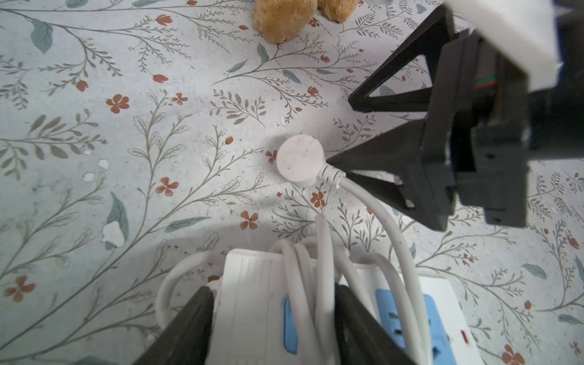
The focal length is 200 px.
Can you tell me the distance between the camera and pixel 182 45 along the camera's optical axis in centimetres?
19.9

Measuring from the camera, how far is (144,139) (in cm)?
15.7

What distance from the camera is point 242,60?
0.208 metres

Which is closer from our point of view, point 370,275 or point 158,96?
point 370,275

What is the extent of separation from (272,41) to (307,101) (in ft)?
0.254

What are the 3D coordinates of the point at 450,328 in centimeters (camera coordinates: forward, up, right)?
(10.8, -7.3, 9.1)

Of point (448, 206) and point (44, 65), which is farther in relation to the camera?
point (44, 65)

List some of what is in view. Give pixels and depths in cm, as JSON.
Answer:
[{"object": "power strip", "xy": [249, 293], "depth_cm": 9.0}, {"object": "plug", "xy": [298, 159], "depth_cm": 15.1}]

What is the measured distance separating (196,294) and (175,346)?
23 millimetres

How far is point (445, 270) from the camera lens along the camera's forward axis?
165mm

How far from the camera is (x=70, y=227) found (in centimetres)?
12.7

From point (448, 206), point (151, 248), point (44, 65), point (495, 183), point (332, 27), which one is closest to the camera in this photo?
point (495, 183)

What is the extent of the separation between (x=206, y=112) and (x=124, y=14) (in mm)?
130

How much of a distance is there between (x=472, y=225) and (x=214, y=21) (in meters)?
0.317

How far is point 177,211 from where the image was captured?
143 mm

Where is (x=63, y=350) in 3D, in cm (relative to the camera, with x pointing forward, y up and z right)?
(10.7, -8.4, -11.3)

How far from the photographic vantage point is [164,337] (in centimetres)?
6.6

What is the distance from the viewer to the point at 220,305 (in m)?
0.087
